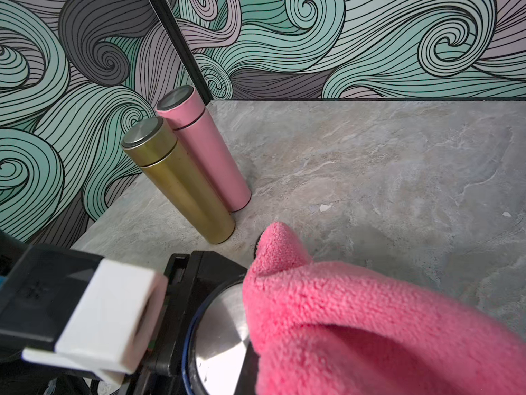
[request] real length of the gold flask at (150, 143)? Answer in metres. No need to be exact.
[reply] Approx. 0.22 meters.
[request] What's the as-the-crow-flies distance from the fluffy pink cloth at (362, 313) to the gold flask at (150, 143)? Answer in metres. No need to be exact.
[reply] Approx. 0.30 meters.
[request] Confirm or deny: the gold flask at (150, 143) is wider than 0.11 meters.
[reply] No.
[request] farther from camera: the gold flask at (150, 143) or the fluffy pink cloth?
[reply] The gold flask.
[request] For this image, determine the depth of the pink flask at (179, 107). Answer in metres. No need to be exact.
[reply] Approx. 0.32 meters.
